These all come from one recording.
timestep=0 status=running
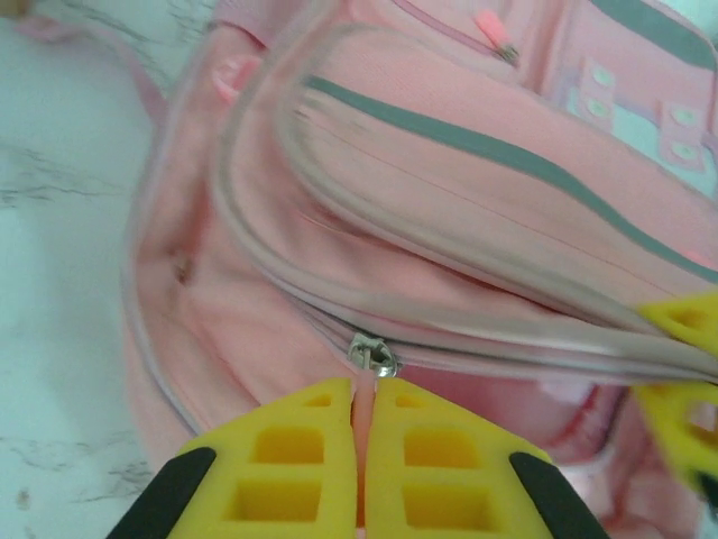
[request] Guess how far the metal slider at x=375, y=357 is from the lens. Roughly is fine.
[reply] 10 cm
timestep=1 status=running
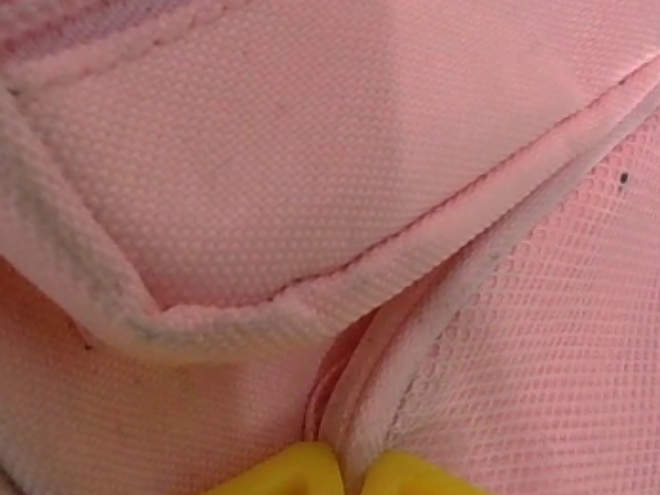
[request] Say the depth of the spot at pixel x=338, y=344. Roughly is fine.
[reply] 9 cm
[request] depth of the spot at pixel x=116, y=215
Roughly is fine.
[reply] 6 cm
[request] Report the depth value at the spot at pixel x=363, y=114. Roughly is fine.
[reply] 8 cm
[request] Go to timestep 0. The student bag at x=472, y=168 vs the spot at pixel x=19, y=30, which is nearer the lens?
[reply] the student bag at x=472, y=168
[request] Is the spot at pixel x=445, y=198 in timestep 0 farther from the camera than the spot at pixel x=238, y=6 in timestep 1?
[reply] yes
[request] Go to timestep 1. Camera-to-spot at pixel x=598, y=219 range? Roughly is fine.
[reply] 11 cm
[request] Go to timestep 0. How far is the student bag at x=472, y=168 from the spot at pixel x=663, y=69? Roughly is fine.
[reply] 23 cm
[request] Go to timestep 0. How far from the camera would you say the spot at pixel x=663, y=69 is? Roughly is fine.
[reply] 30 cm
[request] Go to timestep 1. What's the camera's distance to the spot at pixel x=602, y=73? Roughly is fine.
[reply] 10 cm
